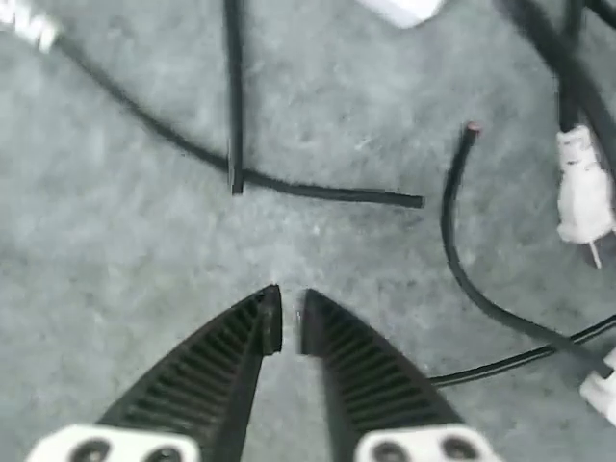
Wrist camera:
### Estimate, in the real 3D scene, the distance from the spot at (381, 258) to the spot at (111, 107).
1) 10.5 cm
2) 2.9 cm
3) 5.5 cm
1

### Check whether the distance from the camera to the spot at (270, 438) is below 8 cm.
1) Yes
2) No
2

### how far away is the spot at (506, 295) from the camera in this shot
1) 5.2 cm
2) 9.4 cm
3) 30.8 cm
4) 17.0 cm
4

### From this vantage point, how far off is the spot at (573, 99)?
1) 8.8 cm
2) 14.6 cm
2

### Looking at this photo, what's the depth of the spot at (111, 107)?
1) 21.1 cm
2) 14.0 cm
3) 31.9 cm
2

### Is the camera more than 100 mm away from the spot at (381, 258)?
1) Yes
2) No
1

